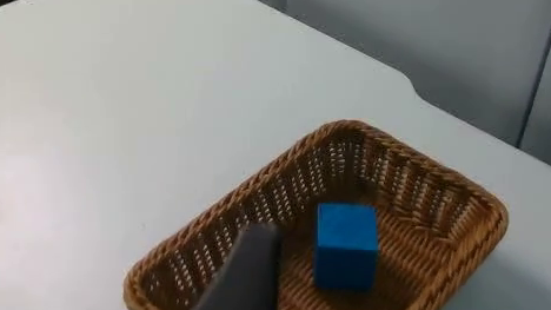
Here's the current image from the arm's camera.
How far should the jaws open to grab the blue cube?
A. 0.04 m
B. 0.05 m
C. 0.02 m
B.
distance camera the basket
A. 0.16 m
B. 0.68 m
C. 0.33 m
D. 1.41 m
B.
